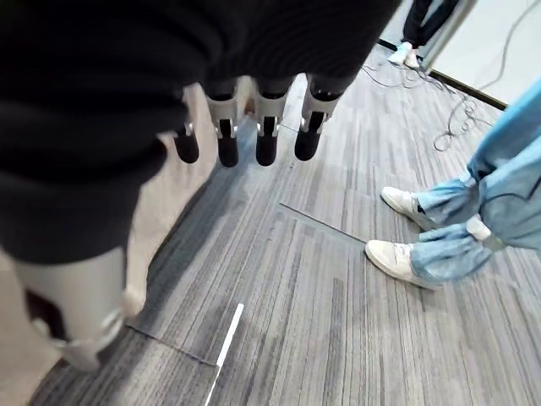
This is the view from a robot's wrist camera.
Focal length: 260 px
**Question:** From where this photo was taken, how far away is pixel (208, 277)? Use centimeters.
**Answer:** 59.5

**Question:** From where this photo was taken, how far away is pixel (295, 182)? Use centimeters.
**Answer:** 93.9

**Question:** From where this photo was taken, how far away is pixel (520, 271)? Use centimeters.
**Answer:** 95.3

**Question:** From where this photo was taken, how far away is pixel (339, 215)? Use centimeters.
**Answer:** 89.1

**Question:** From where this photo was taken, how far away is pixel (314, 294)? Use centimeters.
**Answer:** 66.0

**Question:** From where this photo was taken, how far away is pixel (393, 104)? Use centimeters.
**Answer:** 195.0

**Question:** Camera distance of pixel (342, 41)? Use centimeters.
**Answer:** 6.6

